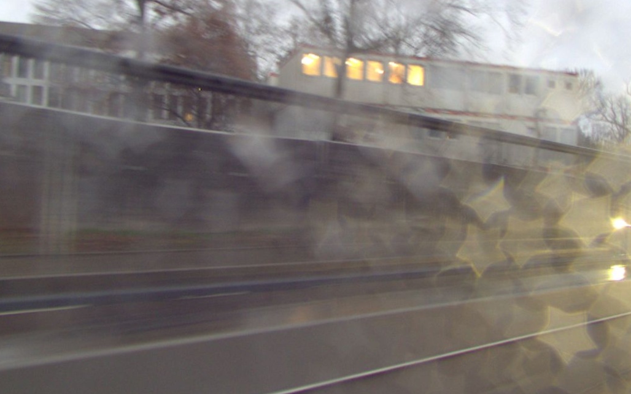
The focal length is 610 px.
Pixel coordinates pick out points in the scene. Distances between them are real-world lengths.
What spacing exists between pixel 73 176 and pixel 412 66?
28.3 m

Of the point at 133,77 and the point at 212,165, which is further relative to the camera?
the point at 133,77

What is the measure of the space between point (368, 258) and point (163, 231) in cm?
393

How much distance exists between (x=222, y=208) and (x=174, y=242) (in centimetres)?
195

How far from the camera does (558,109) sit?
120ft

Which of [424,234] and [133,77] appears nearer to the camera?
[424,234]

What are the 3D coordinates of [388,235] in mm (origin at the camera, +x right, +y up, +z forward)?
(1765, -890, 14862)

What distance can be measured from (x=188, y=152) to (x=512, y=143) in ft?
91.5

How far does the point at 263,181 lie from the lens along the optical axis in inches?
529

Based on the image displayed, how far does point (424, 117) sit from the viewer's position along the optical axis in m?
34.1

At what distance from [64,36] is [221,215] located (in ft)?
17.2

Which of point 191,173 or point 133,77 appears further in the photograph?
point 133,77

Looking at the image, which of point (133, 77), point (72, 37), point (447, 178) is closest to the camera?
point (72, 37)

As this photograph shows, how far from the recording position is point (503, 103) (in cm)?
3551

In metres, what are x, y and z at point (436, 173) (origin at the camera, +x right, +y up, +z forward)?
(3.45, 0.64, 17.68)

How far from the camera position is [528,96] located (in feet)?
118

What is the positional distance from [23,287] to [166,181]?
16.9 feet

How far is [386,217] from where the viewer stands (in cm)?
1625

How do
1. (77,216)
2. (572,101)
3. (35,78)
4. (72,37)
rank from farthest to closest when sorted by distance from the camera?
(35,78), (572,101), (77,216), (72,37)

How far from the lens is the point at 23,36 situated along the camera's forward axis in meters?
1.94

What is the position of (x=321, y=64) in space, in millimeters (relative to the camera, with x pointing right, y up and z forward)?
(286, 6808, 32484)

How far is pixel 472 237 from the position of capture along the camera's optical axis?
16.5 meters

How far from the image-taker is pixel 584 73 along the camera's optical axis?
36864mm
